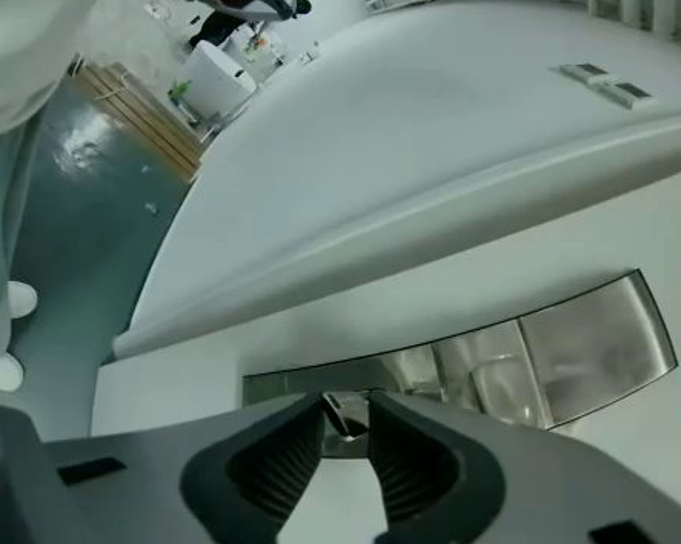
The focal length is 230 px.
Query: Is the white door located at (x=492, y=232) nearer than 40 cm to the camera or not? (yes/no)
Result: Yes.
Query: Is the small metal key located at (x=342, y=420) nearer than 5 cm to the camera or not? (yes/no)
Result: No.
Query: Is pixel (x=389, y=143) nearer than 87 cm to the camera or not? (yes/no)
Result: Yes.
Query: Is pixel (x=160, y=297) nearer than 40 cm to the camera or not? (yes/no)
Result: No.
